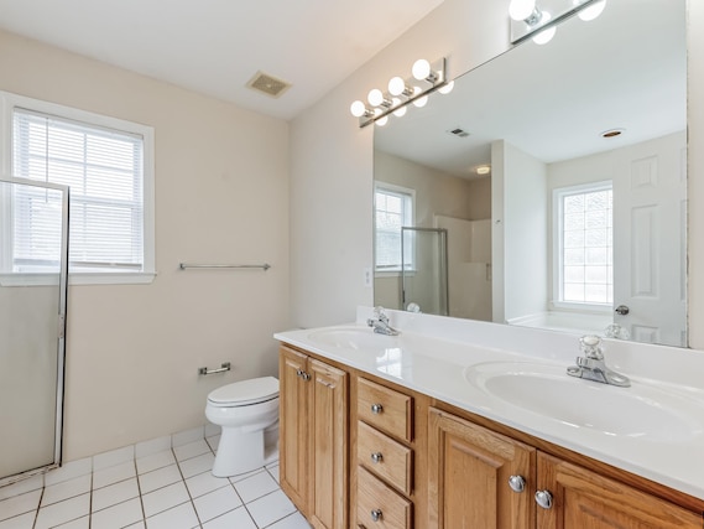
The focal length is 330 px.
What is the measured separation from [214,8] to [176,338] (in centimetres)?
191

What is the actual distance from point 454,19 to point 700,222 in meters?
1.24

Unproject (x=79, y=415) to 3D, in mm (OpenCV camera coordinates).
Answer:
(-1571, 872, 1910)

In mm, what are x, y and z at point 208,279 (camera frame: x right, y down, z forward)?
(-1020, 105, 2344)

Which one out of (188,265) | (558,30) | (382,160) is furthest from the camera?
(188,265)

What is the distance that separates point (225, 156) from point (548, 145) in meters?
2.07

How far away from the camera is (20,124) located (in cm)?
178

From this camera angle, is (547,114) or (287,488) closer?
(547,114)

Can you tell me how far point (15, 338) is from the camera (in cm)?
178

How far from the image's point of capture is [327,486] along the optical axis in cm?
129

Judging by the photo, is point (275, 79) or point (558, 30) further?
point (275, 79)

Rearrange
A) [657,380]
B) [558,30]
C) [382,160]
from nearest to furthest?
[657,380] < [558,30] < [382,160]

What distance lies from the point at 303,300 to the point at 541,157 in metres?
1.83

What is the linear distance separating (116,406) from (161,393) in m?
0.24

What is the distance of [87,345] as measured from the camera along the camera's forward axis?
1.93 meters

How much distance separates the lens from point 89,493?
1.76 metres

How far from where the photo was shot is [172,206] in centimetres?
220

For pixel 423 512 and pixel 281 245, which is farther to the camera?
pixel 281 245

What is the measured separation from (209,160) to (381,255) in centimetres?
145

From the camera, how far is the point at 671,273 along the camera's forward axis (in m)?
0.94

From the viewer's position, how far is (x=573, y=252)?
3.79ft

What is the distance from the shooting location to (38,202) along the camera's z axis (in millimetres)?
1812

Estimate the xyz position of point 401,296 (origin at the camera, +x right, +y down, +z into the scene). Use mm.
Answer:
(269, 174, 1771)
